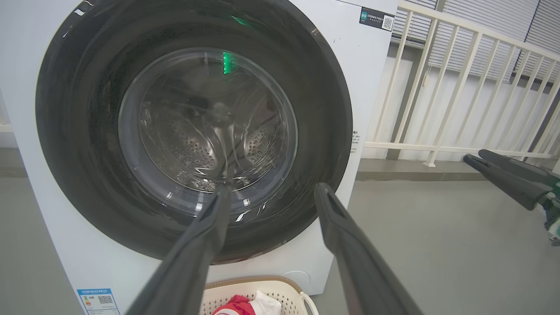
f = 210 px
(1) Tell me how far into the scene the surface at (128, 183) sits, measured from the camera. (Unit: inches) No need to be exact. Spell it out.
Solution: fifteen inches
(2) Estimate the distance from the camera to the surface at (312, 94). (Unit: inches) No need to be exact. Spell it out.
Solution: fifteen inches
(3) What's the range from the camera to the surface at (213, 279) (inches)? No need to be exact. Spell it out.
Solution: twenty inches
